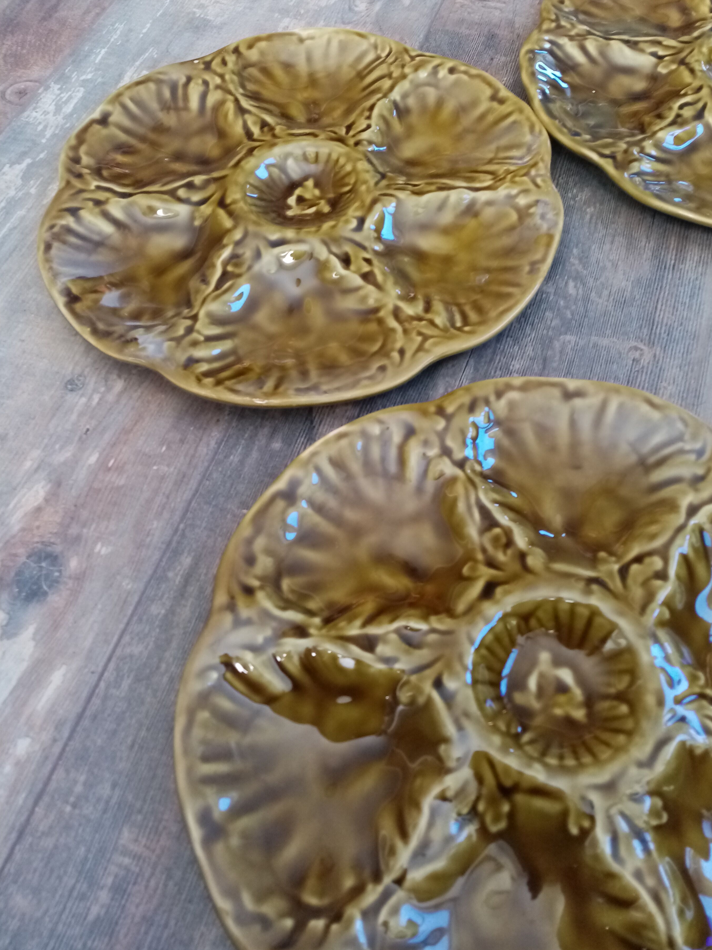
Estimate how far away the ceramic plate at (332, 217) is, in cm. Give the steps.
Endpoints: (41, 220), (562, 220)
Physical span ≈ 25.6 cm
Span in the image = 562 − 41 = 521 px
Focal length ≈ 820 px
Depth = focal length × physical span ÷ span in the image = 820 × 25.6 ÷ 521 = 40.3 cm
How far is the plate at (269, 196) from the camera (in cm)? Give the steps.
Endpoints: (43, 218), (561, 218)
Physical span ≈ 25.5 cm
Span in the image = 561 − 43 = 518 px
Depth = focal length × physical span ÷ span in the image = 820 × 25.5 ÷ 518 = 40.4 cm
